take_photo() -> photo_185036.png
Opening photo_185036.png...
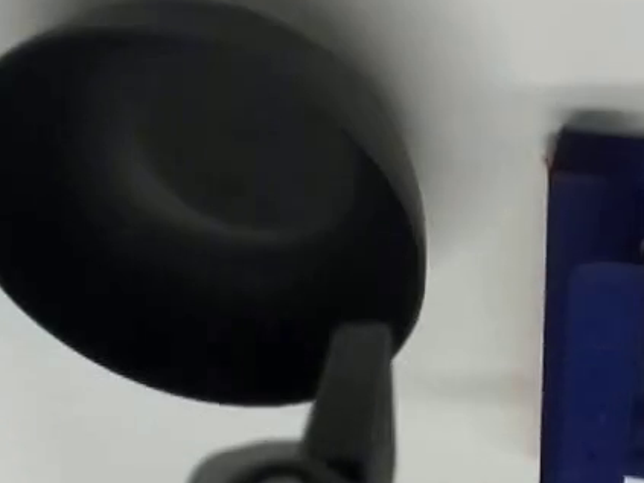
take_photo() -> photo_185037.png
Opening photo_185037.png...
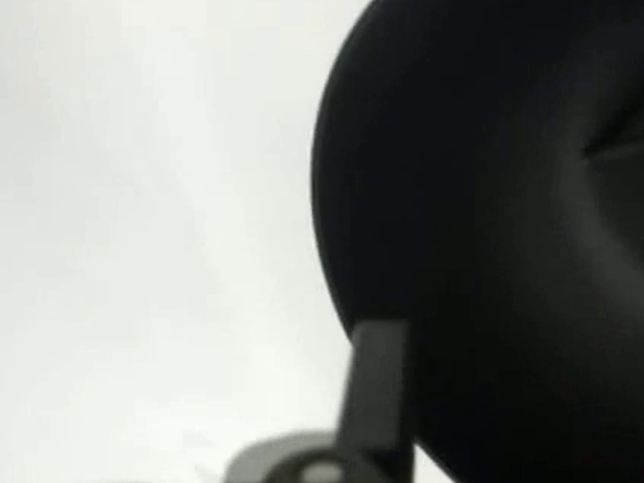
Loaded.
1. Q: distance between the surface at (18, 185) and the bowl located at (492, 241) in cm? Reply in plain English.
Around 16.3 centimeters.
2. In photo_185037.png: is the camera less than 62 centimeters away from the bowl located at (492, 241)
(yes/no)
Yes.
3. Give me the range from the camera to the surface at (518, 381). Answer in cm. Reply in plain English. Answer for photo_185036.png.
Estimated at 48.7 centimeters.
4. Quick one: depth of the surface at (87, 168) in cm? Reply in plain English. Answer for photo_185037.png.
It's roughly 35.9 centimeters from the lens.
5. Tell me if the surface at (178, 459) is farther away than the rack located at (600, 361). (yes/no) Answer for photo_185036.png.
Yes.
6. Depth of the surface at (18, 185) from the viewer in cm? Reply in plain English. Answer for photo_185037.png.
Close to 37.2 centimeters.
